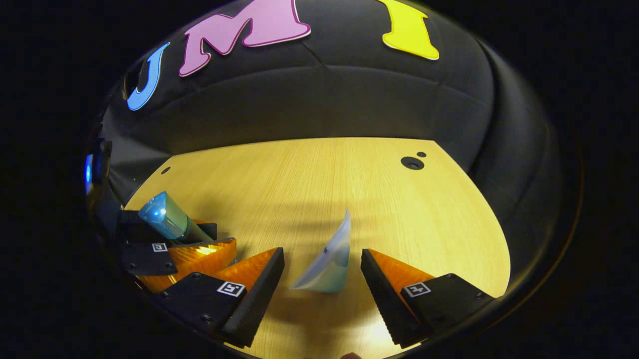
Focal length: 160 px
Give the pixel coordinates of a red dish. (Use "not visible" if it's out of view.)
not visible
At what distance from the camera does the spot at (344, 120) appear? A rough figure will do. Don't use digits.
Thirty-nine centimetres.
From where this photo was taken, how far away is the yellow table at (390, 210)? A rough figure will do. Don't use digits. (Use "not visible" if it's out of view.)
Twenty-three centimetres.
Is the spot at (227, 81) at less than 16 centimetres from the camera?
No.
